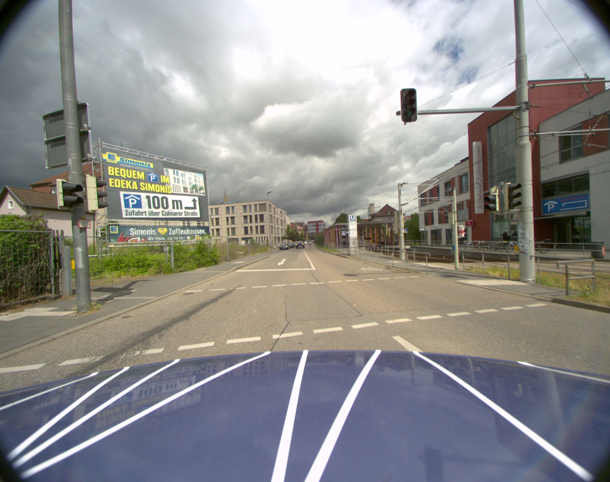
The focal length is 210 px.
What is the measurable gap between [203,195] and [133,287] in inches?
392

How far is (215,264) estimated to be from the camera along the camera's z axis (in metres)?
14.8

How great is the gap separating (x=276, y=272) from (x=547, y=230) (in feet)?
88.6

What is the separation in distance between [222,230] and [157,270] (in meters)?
60.4

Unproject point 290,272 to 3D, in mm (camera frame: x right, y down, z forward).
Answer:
(-871, 1581, 11631)

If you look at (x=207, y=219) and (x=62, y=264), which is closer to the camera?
(x=62, y=264)

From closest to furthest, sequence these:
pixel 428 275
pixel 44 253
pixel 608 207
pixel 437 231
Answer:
1. pixel 44 253
2. pixel 428 275
3. pixel 608 207
4. pixel 437 231

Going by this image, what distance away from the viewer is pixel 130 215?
13.0m

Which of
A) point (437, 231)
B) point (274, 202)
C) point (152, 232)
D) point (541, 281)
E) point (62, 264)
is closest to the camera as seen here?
point (62, 264)

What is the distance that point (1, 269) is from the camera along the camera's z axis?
5.20 metres

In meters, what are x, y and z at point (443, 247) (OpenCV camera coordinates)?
(16.80, 0.47, 26.12)

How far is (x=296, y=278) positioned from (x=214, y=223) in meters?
66.2

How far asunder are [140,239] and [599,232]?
32.4 metres

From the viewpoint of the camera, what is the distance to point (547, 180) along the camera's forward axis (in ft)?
66.6

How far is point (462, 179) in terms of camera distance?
104 feet

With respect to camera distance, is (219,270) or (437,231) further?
(437,231)

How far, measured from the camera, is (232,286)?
8325mm

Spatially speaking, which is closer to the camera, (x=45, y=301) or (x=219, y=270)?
(x=45, y=301)

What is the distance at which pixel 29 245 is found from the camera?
5.78m

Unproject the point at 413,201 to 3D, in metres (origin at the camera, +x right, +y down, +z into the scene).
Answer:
(8.10, -3.20, 16.21)

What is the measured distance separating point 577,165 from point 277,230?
2577 inches

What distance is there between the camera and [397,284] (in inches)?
321

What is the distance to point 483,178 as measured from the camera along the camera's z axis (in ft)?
86.1
